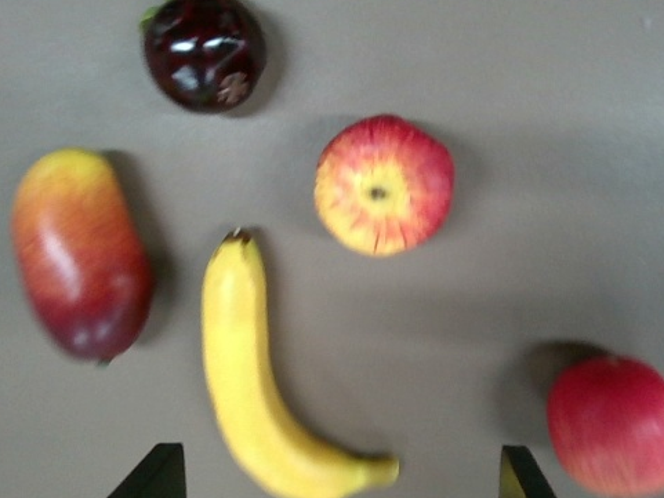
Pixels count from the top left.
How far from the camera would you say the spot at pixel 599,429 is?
267 mm
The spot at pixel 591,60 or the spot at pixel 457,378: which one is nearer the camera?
The spot at pixel 591,60
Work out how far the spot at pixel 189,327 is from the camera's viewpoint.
352 mm
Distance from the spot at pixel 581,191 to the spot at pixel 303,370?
206 mm
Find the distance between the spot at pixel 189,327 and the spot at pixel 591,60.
290 mm
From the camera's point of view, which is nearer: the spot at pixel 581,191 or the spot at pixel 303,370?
The spot at pixel 581,191
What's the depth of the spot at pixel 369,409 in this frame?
350 mm
